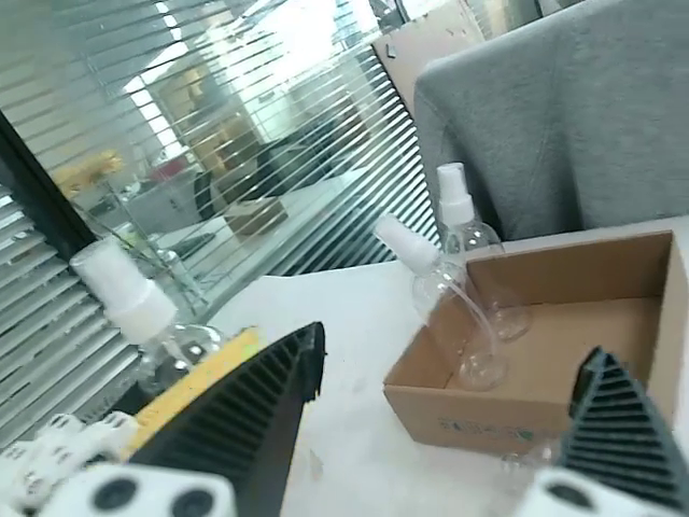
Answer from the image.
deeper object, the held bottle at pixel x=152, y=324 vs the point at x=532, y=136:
The point at x=532, y=136.
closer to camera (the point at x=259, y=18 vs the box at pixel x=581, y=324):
The box at pixel x=581, y=324.
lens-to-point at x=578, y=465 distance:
0.079 meters.
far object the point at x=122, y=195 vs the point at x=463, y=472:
The point at x=122, y=195.
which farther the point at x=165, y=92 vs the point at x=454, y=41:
The point at x=454, y=41.
